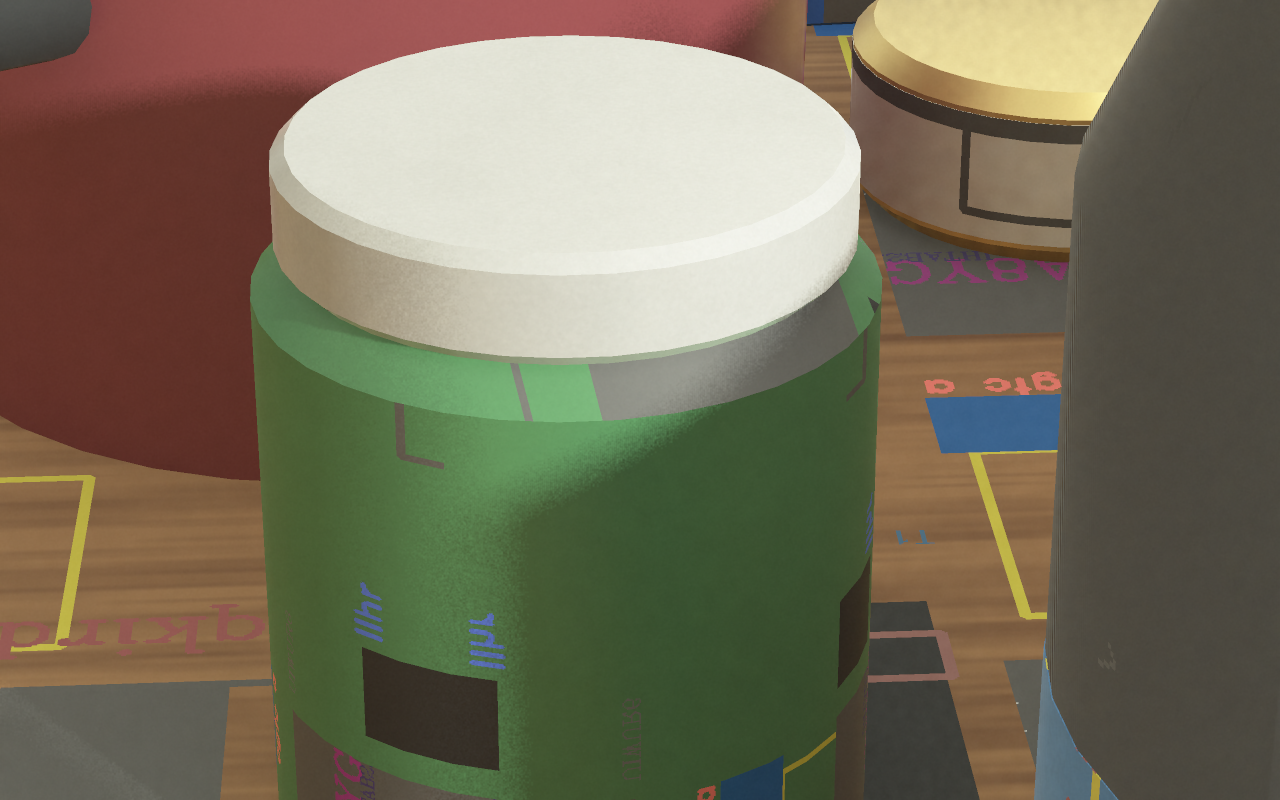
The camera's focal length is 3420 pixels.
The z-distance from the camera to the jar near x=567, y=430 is 413 millimetres.
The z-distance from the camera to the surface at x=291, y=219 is 427 millimetres.
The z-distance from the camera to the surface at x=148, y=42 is 542 millimetres.
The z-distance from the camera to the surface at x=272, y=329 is 434 millimetres.
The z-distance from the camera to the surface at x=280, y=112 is 544 millimetres.
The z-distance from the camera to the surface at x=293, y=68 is 540 millimetres.
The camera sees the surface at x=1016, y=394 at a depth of 605 millimetres.
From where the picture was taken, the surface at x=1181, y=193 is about 206 millimetres away.
